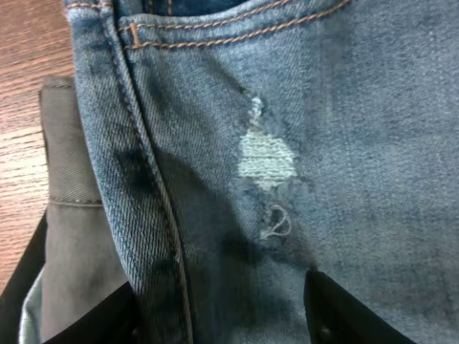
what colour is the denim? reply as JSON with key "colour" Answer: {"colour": "blue"}
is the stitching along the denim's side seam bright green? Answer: No, it's tan/brown.
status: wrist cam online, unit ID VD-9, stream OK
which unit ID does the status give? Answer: Unit ID VD-9
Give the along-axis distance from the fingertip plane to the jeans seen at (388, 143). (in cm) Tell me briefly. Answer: Still 1.5 centimeters.
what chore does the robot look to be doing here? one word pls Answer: Folding
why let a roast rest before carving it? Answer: Resting lets the juices settle back into the meat, so less runs out when you cut it.
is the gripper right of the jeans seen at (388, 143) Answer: No
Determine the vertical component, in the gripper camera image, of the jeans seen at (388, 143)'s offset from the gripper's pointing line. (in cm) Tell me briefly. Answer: Target offset 4.0 centimeters up.
